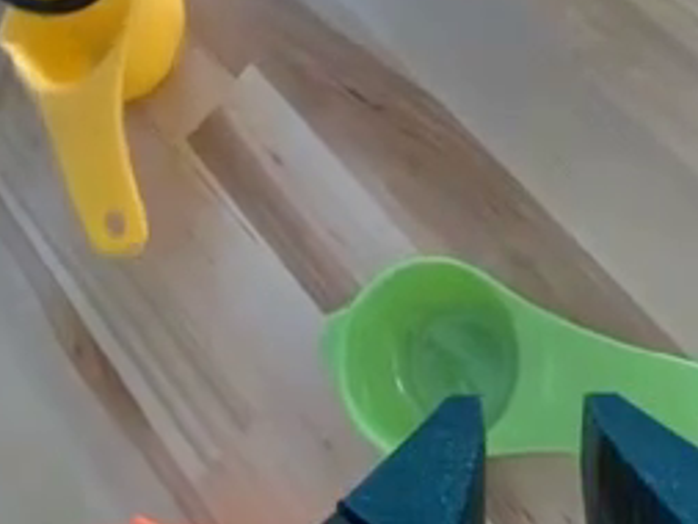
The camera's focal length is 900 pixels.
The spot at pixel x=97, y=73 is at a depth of 14.1 in.
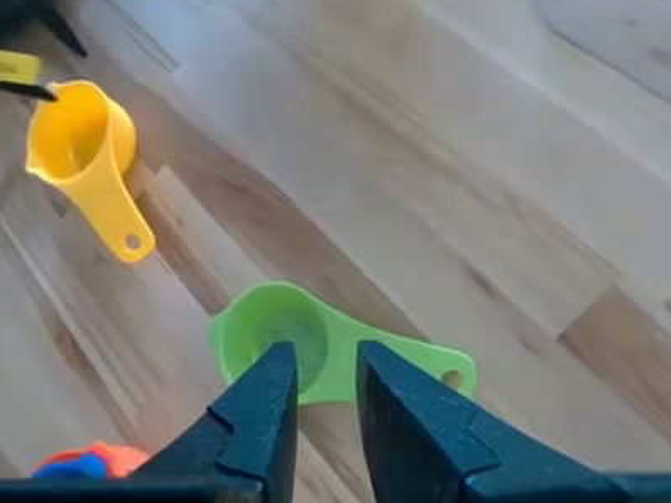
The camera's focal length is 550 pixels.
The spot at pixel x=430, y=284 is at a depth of 12.0 in.
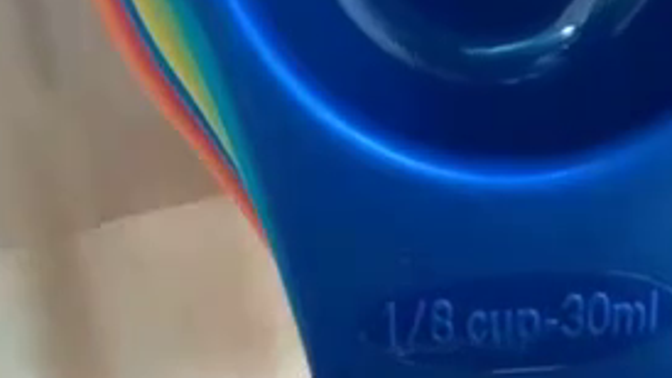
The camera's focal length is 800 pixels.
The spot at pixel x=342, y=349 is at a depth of 2.7 in.
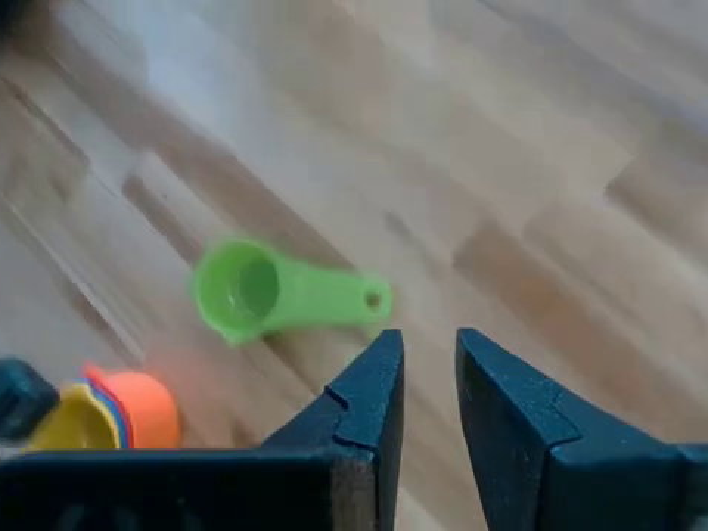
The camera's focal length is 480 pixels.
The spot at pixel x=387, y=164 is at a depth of 12.9 in.
